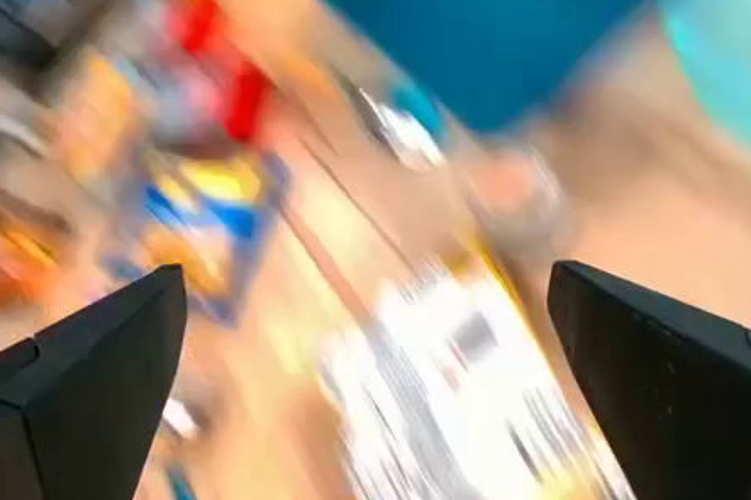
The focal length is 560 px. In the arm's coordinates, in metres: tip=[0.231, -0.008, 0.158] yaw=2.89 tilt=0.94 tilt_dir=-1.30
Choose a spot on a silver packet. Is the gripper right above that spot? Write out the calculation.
Silver packet: pixel (468, 356)
Spot straight below the gripper: (550, 367)
Error right in the image ≈ -0.029 m
Error up in the image ≈ 0.006 m
Image right, in the arm's axes = (cos(yaw), sin(yaw)) = (cos(2.89), sin(2.89)) = (-0.969, 0.249)
Image up, in the arm's axes = (-sin(yaw), cos(yaw)) = (-0.249, -0.969)
Move = error right × image right + error up × image up = -0.029 × (-0.969, 0.249) + 0.006 × (-0.249, -0.969) = (0.027, -0.013) m
New position = tip + move = (0.231, -0.008) + (0.027, -0.013) = (0.258, -0.021) m
Length of the move = √(0.027² + (-0.013)²) = 0.030 m
Lined up (within 0.02 m)? 0.030 ≥ 0.02, so no
